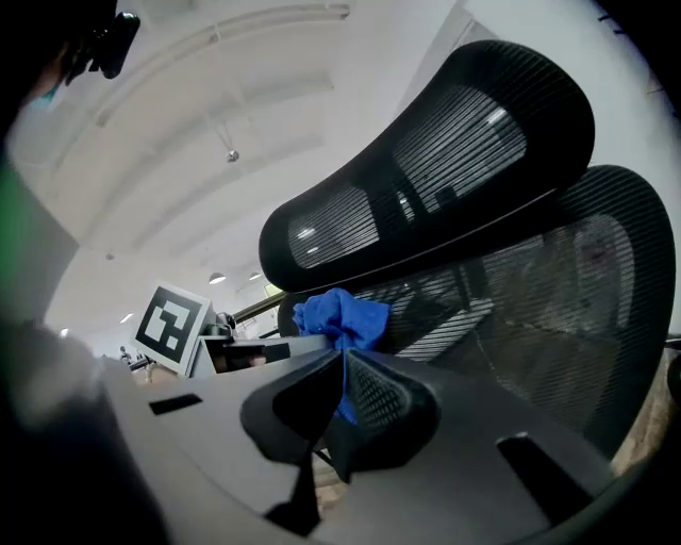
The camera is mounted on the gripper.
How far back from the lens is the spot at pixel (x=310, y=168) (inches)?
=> 138.0
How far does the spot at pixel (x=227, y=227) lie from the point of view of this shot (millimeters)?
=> 3943
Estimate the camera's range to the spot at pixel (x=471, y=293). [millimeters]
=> 115
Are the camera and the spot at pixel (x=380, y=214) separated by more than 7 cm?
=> yes
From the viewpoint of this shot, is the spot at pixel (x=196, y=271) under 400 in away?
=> yes
